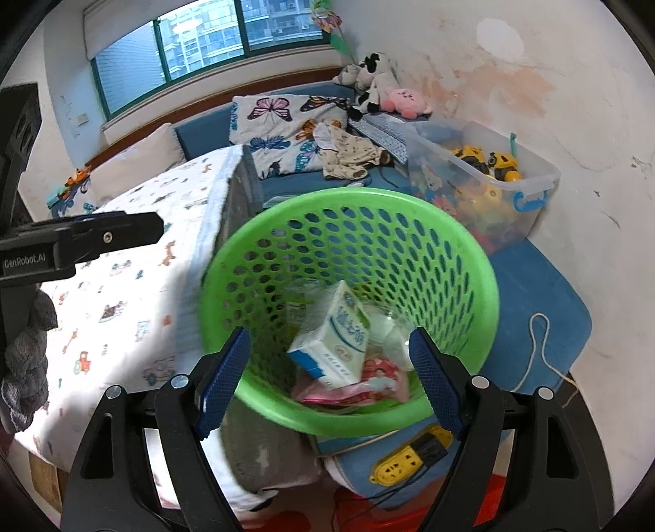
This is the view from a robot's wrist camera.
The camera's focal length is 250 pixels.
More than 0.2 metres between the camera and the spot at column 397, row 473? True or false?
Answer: True
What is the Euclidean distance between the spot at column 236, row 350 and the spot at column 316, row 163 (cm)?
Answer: Approximately 104.6 centimetres
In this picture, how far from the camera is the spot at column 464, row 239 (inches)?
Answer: Approximately 8.9 inches
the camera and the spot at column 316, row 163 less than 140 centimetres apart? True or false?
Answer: True
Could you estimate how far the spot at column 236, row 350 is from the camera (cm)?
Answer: Approximately 9.5 centimetres
